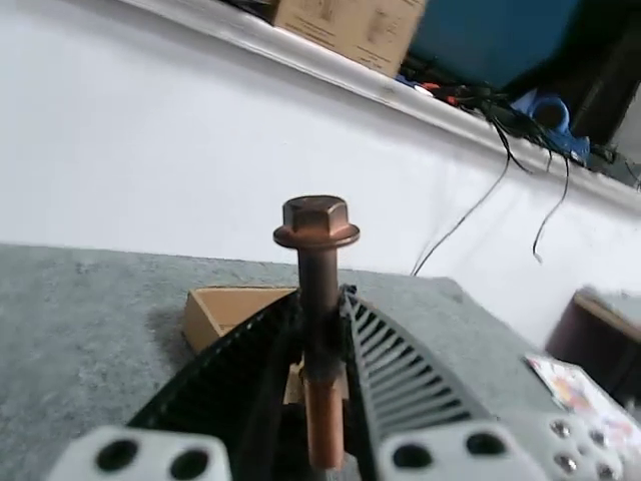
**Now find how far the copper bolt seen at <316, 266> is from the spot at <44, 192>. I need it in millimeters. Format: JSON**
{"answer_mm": 407}

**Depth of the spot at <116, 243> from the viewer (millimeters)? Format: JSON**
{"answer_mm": 476}

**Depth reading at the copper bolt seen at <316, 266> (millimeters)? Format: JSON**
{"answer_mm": 108}

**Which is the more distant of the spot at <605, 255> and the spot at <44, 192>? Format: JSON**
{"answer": "spot at <605, 255>"}

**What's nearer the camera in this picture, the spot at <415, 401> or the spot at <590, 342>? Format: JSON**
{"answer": "spot at <415, 401>"}

